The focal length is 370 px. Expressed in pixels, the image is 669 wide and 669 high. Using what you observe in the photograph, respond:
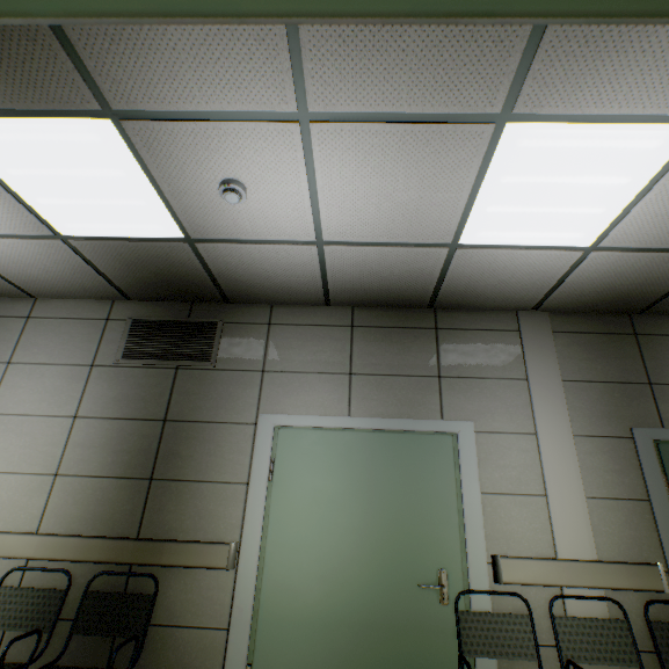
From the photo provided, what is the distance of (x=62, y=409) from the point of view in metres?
3.41

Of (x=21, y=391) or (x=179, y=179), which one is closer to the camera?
(x=179, y=179)

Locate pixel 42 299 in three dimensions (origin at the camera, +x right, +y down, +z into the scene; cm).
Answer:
(-300, -35, 392)

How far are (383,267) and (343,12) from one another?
8.58 ft

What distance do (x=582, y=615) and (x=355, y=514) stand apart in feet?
5.70

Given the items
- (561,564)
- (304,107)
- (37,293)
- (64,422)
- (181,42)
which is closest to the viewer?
(181,42)

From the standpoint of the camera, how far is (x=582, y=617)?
253 cm

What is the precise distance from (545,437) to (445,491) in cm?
98

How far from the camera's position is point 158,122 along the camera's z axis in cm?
199

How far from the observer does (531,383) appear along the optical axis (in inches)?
129

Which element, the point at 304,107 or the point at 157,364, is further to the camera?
the point at 157,364

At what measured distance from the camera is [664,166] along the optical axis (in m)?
2.04

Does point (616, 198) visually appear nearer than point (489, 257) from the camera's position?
Yes

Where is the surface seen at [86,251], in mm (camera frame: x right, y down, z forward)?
(-2009, -675, 3089)

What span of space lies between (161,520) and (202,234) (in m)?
2.27

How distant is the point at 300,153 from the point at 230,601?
311 cm

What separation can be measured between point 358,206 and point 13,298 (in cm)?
380

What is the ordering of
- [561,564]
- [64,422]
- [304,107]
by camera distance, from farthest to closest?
1. [64,422]
2. [561,564]
3. [304,107]

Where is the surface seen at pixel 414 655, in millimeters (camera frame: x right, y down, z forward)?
(557, 2224, 2517)

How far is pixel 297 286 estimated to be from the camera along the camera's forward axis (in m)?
3.41

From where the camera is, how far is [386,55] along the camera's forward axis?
5.32ft

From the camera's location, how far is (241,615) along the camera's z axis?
2.67 m

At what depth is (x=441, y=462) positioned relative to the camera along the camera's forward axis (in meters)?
3.03
